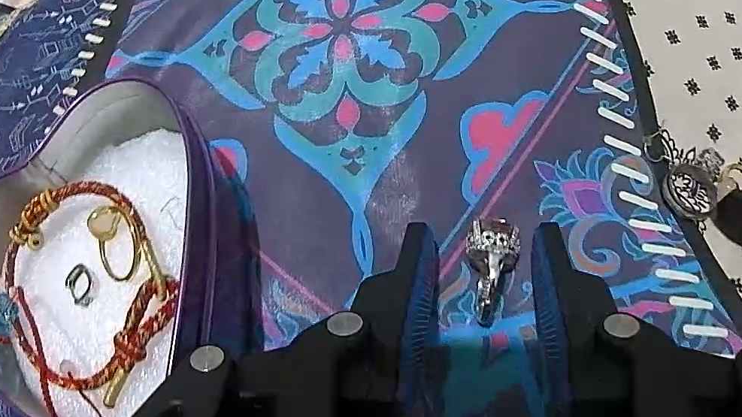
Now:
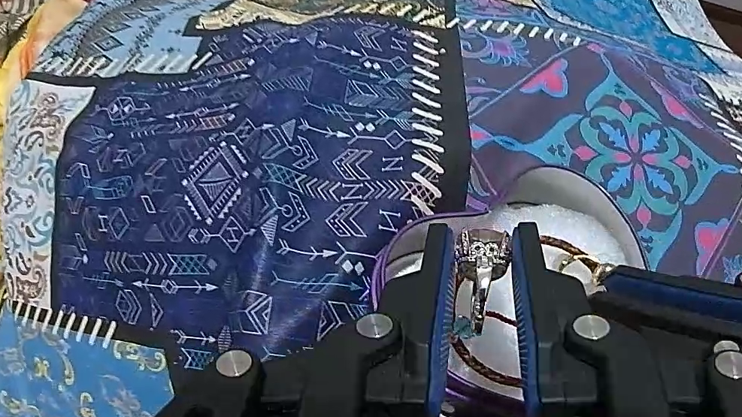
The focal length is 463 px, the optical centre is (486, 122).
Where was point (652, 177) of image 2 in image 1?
[367, 49]
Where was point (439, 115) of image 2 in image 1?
[94, 51]
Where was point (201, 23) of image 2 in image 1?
out of view
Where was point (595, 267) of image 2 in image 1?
[134, 223]
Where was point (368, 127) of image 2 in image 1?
[38, 89]
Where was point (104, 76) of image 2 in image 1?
out of view
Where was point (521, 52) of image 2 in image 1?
out of view
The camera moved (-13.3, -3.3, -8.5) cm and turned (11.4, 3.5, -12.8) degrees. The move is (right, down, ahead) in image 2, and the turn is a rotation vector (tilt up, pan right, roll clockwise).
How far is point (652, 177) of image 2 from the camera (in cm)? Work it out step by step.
Same point in image 1: (367, 49)
Lens distortion: too large to triangulate
Estimated depth ≈ 23.3 cm
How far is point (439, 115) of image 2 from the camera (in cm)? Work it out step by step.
Same point in image 1: (94, 51)
Lens distortion: too large to triangulate
Estimated depth ≈ 21.4 cm
